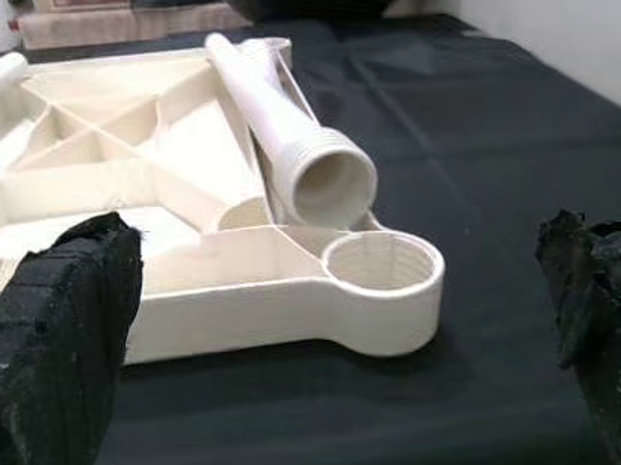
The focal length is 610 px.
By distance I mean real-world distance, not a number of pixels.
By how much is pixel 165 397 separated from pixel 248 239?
9.3 centimetres

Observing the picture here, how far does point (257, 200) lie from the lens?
36.0cm

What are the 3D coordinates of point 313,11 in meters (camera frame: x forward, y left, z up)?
(0.970, -0.005, 0.361)

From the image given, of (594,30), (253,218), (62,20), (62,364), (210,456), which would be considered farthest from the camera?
(62,20)

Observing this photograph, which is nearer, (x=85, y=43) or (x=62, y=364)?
(x=62, y=364)

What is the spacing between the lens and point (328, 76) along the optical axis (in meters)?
0.711

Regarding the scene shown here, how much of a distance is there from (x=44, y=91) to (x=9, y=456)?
679 mm

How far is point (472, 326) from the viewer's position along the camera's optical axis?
12.11 inches

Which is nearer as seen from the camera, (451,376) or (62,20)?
(451,376)

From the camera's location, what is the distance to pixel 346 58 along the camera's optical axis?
77.4 centimetres

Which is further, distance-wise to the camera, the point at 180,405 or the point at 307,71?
the point at 307,71

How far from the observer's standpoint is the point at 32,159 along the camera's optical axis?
1.488 ft

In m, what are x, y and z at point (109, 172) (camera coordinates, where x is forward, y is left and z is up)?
(0.441, 0.148, 0.044)

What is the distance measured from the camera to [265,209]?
14.20 inches

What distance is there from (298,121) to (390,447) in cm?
19.5

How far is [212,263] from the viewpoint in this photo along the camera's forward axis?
1.084 ft

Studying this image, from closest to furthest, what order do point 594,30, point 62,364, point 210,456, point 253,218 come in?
point 62,364, point 210,456, point 253,218, point 594,30

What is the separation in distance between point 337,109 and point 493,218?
0.248m

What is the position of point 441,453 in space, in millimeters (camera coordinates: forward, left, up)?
(246, -50, -84)

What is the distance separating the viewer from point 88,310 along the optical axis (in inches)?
3.27

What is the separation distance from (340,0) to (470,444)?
84.4cm

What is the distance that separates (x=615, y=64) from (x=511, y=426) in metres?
0.459

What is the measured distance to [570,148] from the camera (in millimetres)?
493
